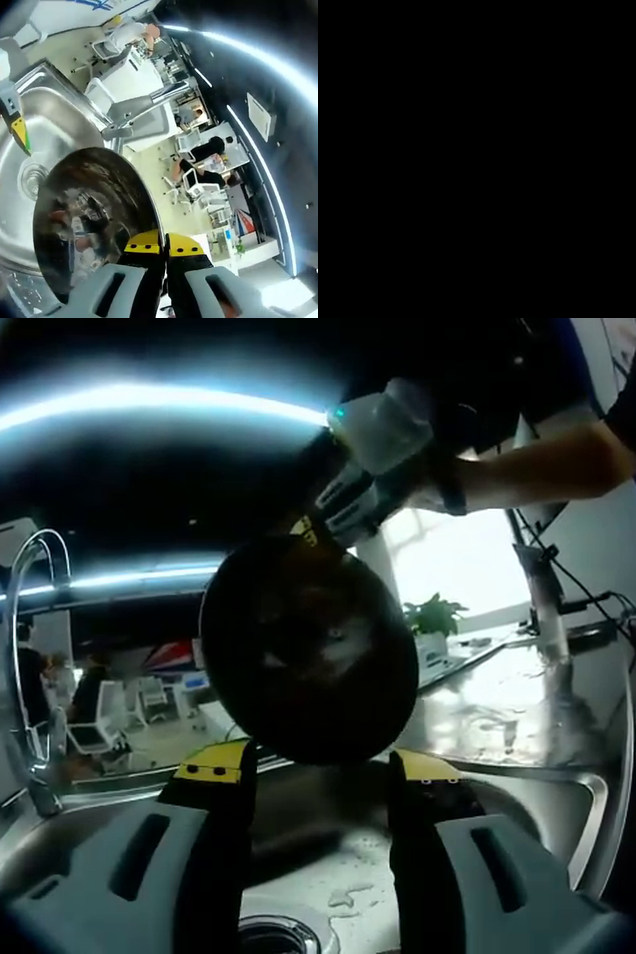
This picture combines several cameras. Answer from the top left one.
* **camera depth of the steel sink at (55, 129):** 0.4 m
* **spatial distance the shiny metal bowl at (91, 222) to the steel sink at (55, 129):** 0.4 m
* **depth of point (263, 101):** 2.1 m
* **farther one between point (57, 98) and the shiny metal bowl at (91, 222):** point (57, 98)
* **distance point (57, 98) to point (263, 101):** 3.2 m
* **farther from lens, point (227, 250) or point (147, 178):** point (227, 250)
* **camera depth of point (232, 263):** 2.2 m
